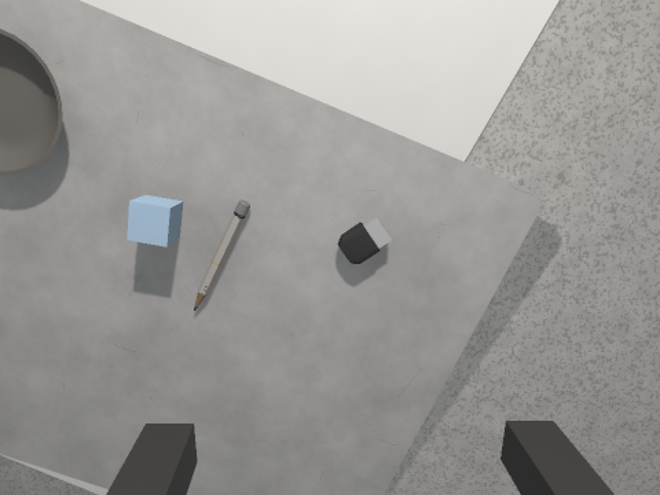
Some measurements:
Distance of the cube near (154, 220) from the lens in inches? Digits only. -> 13
Depth of point (534, 200) from the viewer in inches? Digits only. -> 14
Distance of the cube near (154, 220) relative to the pencil near (222, 250) in inches? Digits only. -> 2
What's the distance from my viewpoint to point (220, 398) in inches? Digits only. -> 16
Estimate depth: the plug near (363, 241). Report lengths in inches. Digits only. -> 14
